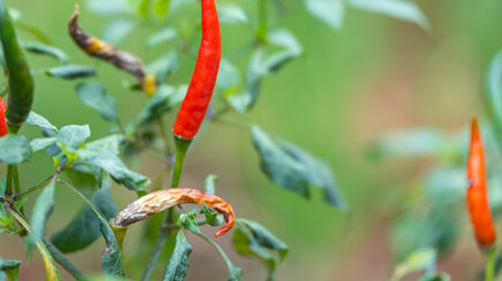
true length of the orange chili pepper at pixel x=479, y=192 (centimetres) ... 4.5
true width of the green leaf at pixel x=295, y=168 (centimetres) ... 1.5
